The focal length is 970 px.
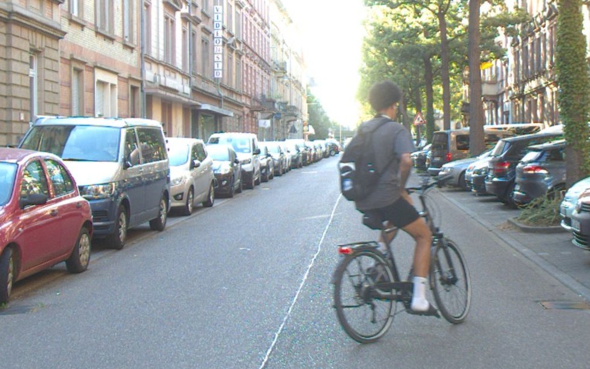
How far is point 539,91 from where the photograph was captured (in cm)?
5847

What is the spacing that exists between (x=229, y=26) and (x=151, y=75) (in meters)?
25.5

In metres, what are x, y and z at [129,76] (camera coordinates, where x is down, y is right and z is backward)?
(-3.99, -6.42, -38.00)

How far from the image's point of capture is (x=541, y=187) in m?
18.6

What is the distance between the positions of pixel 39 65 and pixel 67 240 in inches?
671

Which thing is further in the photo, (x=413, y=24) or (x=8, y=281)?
(x=413, y=24)

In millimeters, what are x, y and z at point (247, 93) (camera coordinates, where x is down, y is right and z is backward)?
(-6713, -3651, -75252)

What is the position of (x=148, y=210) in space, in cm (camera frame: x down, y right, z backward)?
(41, -248, -1660)

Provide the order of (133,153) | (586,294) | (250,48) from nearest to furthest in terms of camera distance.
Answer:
(586,294), (133,153), (250,48)

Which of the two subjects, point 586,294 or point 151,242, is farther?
point 151,242

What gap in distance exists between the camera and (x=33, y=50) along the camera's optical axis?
2741 centimetres

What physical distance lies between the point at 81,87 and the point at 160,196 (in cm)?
1569

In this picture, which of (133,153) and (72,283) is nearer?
(72,283)

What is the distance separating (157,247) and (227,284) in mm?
4369

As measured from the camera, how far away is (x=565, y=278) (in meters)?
10.9

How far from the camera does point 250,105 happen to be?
76527mm

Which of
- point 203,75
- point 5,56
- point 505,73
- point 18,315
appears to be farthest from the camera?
point 505,73

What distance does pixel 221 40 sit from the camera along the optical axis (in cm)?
5812

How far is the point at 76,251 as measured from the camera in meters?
12.2

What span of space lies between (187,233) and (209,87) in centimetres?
4063

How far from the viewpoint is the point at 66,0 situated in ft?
98.6

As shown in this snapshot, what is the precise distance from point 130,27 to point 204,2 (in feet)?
59.5

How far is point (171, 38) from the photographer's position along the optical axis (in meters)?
46.6
